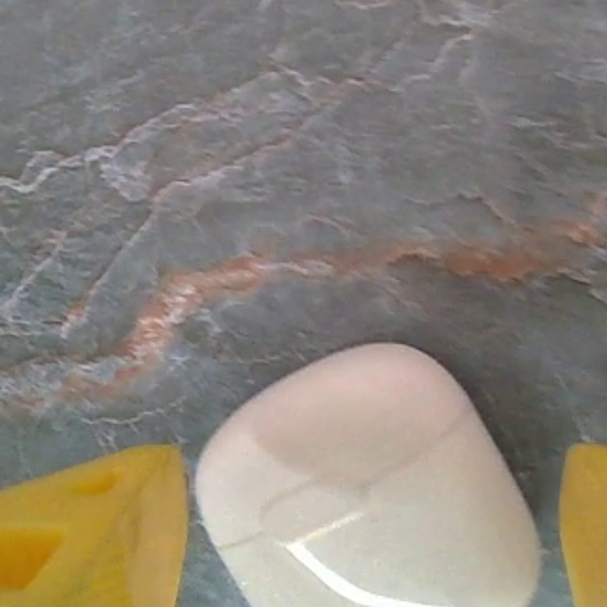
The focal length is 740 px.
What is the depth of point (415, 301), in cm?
11.6
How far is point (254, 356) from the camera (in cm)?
12.5
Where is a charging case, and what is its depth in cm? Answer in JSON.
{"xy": [367, 511], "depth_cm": 10.2}
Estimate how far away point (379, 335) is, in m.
0.118
